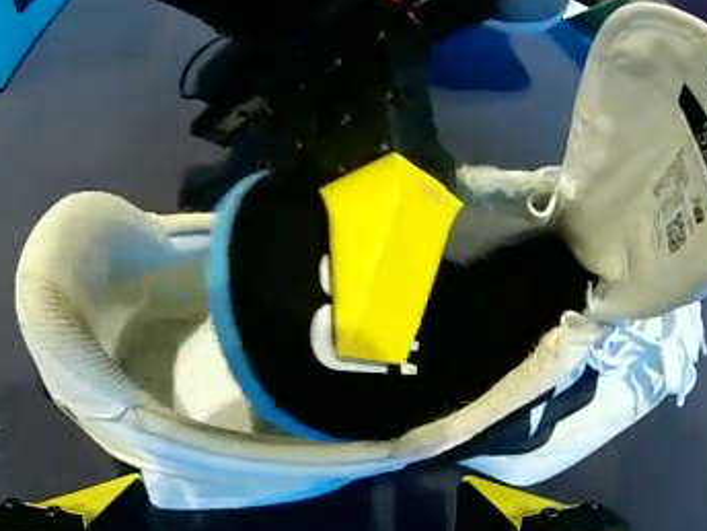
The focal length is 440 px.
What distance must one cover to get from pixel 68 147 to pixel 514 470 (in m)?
0.318

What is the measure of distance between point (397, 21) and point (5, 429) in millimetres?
226

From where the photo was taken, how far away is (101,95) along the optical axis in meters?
0.270

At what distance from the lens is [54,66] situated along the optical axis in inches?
11.51

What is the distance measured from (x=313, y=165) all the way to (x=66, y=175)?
0.212 meters

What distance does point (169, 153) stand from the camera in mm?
243

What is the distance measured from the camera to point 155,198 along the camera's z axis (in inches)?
8.80

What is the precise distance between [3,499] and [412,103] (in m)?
0.221

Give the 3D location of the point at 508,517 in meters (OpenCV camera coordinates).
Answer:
(0.034, 0.051, 0.075)

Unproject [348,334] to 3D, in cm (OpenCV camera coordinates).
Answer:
(-0.1, 1.4, 8.5)

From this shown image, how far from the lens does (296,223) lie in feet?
0.315

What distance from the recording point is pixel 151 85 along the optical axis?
28.0 cm

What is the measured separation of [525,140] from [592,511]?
284mm

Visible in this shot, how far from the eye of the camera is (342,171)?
0.302 ft

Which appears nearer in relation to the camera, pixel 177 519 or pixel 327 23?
pixel 327 23

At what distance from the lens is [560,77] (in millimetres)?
376

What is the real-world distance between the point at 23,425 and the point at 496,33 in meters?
0.512

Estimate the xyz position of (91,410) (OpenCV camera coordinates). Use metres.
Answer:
(-0.056, 0.030, 0.078)

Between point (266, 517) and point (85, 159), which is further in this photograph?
point (85, 159)

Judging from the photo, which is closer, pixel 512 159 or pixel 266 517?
pixel 266 517

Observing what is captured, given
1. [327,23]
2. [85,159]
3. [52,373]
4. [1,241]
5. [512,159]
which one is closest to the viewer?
[52,373]

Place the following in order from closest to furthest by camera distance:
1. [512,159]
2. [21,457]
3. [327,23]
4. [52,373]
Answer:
[52,373], [327,23], [21,457], [512,159]

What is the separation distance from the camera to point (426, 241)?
0.090m
